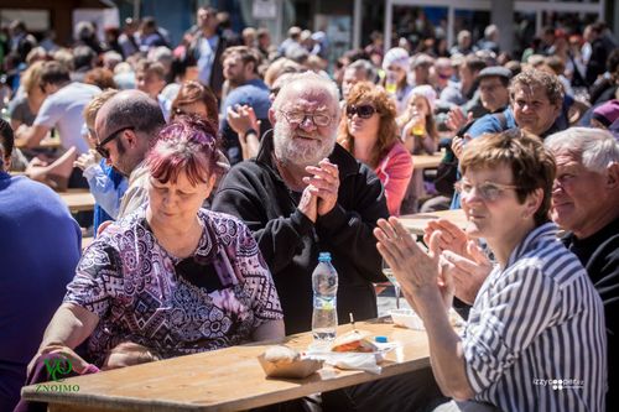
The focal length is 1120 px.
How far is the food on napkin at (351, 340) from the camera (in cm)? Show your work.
Edge pixels: (331, 346), (376, 347)
True span ≈ 15.6 cm
Apparent span = √((376 - 331)² + (347 - 346)²) = 45 px
Distance = focal length · true span / apparent span = 1120 · 15.6 / 45 = 388.3 cm
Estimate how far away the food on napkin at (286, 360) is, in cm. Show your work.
Edge pixels: (258, 360), (323, 363)
True span ≈ 20.3 cm
Apparent span = √((323 - 258)² + (363 - 360)²) = 65 px
Distance = focal length · true span / apparent span = 1120 · 20.3 / 65 = 349.8 cm
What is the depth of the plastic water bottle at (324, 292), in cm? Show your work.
Edge pixels: (324, 252), (324, 343)
True span ≈ 38.0 cm
Apparent span = 343 - 252 = 91 px
Distance = focal length · true span / apparent span = 1120 · 38.0 / 91 = 467.7 cm
